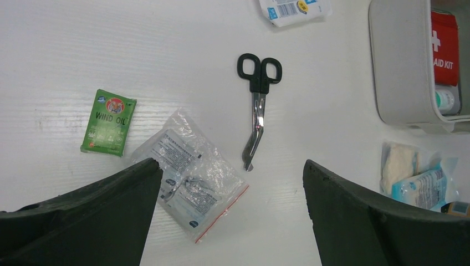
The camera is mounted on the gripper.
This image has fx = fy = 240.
Question: What distance along the pointing axis separates the jaws from the green label at pixel [113, 107]?
Answer: 77 mm.

Question: Is the green label at pixel [113, 107] on the gripper's line, within 50 mm? Reply YES or NO.
Answer: NO.

